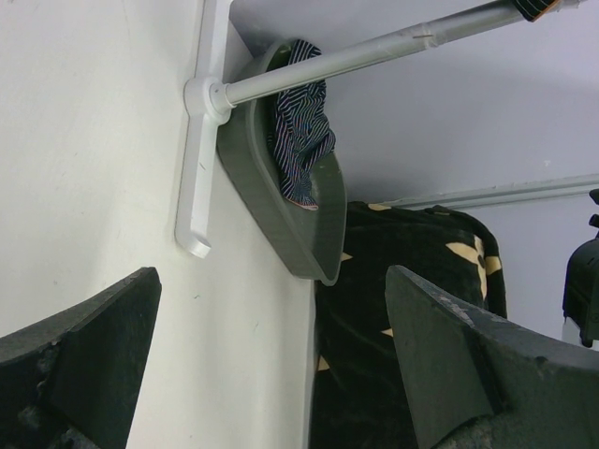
Estimate, in the real 3D scene, the distance from the point at (204,361) to the point at (328,71). (Unit: millimeters) Close to 326 millimeters.
depth of the point at (156,266)
(Unit: millimeters) About 374 millimeters from the camera.
Estimate the real-world distance between the point at (574,356) and the point at (156,266). (Unit: millimeters) Around 353 millimeters.
What's the depth of the point at (328,71) in this frame, in millimeters? Maybe 405 millimeters.
At what distance from the camera does the point at (204,361) appear, in millimeters? 424 millimeters.
Tell me the distance from the viewpoint to the point at (115,207). (Unit: millimeters) It's 335 millimeters away.
Estimate how far from the lens the point at (574,356) is. (Unit: millimeters) It's 71 millimeters away.
